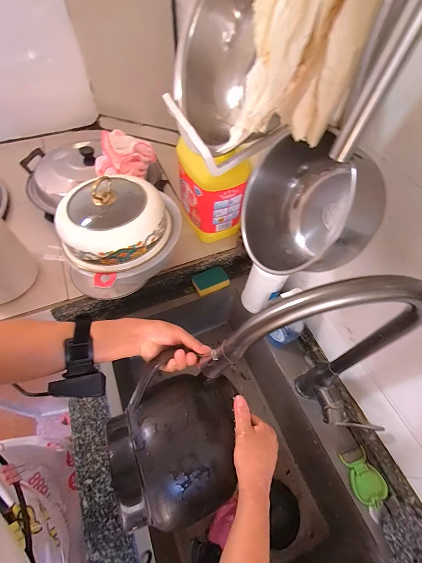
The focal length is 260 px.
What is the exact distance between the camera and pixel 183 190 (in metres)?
0.711

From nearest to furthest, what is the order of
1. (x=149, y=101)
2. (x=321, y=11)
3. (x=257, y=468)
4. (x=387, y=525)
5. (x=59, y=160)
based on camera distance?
(x=321, y=11) < (x=257, y=468) < (x=387, y=525) < (x=59, y=160) < (x=149, y=101)

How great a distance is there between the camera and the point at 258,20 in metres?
0.207

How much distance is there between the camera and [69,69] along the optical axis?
1024mm

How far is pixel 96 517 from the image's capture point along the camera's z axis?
46.2cm

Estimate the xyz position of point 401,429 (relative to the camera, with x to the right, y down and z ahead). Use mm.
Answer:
(322, 250, 446)

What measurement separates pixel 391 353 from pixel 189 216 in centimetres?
56.7

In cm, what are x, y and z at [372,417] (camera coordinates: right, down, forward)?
(30.5, 25.6, 49.9)

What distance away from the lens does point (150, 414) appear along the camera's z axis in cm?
37.1

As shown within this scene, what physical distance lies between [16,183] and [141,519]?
0.960 meters

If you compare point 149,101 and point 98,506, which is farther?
point 149,101

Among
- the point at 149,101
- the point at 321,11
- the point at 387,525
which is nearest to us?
the point at 321,11

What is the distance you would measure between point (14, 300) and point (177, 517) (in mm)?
585

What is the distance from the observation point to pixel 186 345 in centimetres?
41.1

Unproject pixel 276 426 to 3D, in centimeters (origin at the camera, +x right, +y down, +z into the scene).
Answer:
(18.6, 41.2, 75.2)

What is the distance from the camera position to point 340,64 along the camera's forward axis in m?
0.221

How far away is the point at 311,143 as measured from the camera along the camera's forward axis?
0.272m

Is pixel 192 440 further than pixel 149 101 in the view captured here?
No

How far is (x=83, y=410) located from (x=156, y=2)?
1.357 meters

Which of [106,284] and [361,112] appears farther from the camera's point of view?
[106,284]

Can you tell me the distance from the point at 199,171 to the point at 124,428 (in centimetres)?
50.9

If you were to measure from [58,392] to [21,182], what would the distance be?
77.1 centimetres

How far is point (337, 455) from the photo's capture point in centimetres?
52.9
